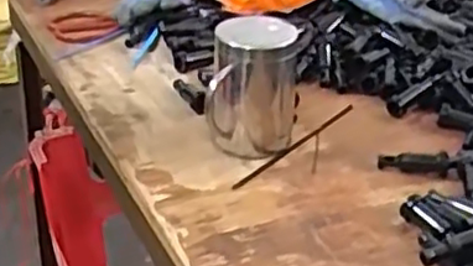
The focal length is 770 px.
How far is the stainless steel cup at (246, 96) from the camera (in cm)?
75.8
